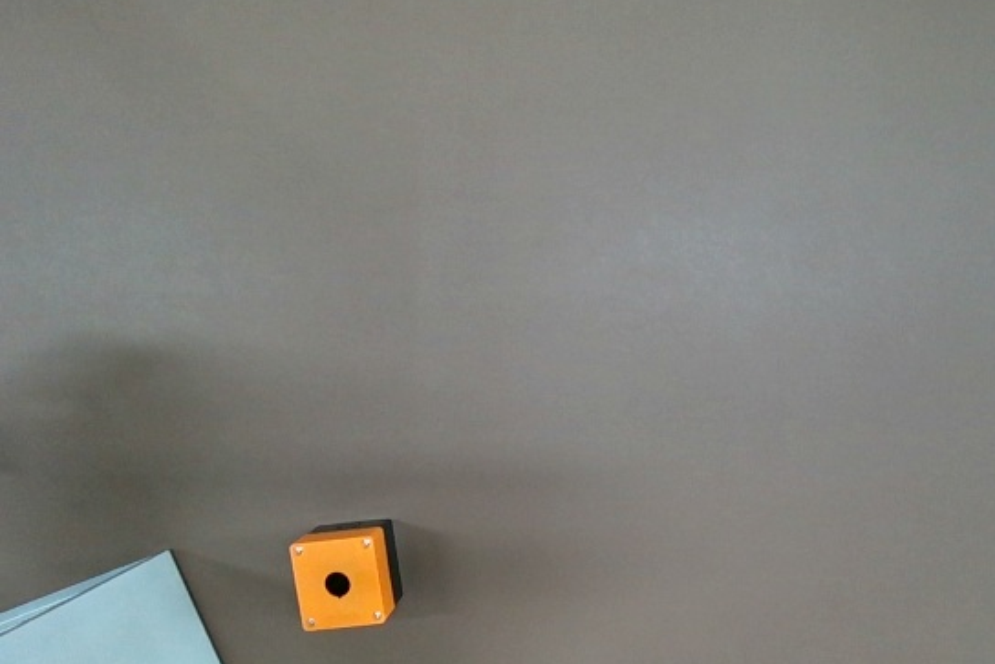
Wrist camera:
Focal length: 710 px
(1) How wide does the hand have to open to take the orange box? In centimeters, please. Format: JSON
Solution: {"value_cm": 8.4}
(2) How far away from the viewer does the orange box sit? In centimeters, please. Format: JSON
Solution: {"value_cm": 59.7}
